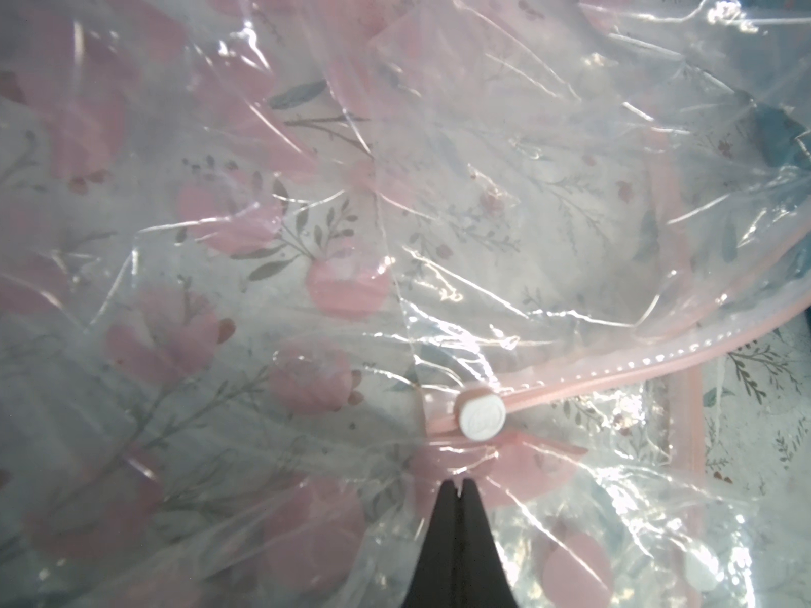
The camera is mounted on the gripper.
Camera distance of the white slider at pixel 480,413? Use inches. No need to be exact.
4 in.

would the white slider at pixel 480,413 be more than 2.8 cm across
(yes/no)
No.

